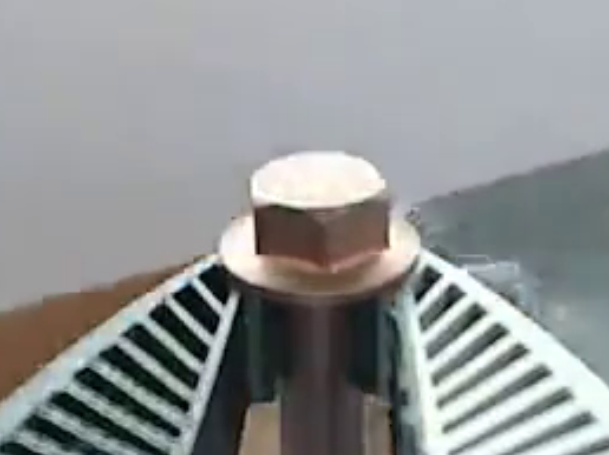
From the camera, how far is the surface at [343, 244]? 0.115 m
How much distance separates the camera from the surface at [15, 22]? 0.428 m
For the log: distance between the surface at [225, 154] and the surface at [468, 399]? 0.410 m
I'd like to know the distance between the surface at [1, 168] and the surface at [50, 57]. 0.053 m
